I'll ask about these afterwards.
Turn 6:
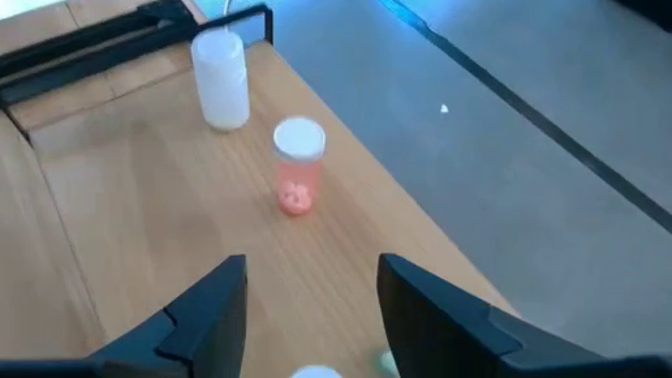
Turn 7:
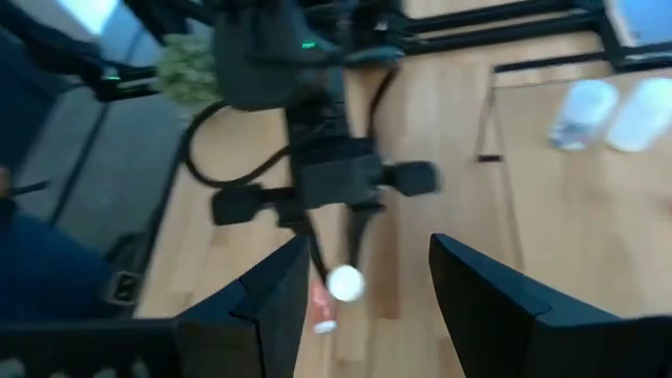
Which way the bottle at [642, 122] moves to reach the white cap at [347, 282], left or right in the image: left.
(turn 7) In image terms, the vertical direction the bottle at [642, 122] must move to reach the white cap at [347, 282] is down.
